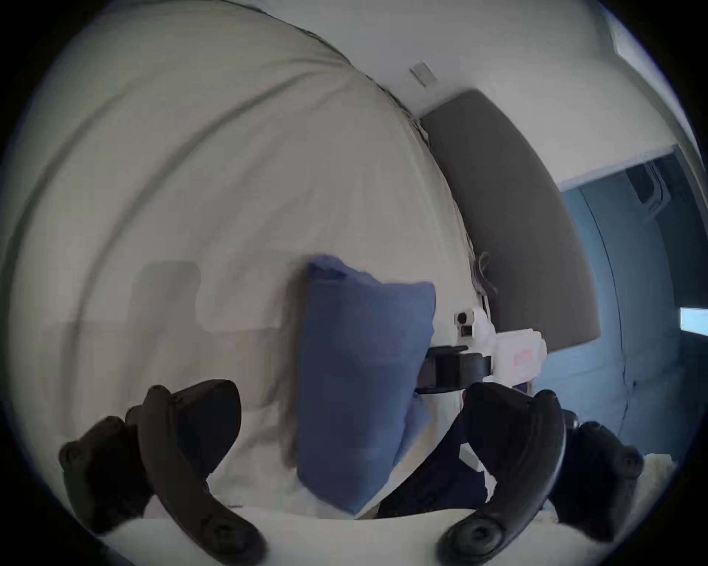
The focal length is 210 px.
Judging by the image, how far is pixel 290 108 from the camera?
235 mm

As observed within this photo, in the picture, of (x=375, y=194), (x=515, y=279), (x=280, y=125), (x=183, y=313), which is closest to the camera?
(x=183, y=313)

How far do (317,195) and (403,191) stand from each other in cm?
27.0

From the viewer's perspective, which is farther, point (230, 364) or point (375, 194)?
point (375, 194)

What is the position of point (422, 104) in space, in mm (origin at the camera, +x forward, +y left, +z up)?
(983, -442, 1159)

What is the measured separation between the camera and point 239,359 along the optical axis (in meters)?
0.124

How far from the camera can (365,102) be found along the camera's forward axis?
0.502 metres

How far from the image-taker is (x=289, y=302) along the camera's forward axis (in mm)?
166

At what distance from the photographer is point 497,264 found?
2.432 ft

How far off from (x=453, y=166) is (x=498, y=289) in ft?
2.180

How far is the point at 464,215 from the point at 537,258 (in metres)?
0.391

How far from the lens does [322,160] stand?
9.98 inches

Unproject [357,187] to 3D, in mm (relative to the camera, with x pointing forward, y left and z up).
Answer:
(292, -4, 145)

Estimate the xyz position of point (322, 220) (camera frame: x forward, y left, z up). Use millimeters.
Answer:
(220, 35, 69)

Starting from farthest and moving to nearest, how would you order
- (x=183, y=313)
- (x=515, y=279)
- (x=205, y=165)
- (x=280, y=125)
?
(x=515, y=279), (x=280, y=125), (x=205, y=165), (x=183, y=313)

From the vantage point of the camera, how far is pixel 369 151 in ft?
1.214

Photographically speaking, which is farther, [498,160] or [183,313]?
[498,160]

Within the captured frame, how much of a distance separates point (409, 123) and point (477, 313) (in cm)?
115.1

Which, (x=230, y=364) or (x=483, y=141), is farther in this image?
(x=483, y=141)

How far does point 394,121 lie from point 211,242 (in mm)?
845

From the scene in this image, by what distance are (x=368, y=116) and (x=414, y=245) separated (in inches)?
15.62

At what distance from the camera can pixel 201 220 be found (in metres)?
0.127

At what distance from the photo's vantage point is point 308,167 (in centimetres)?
22.8
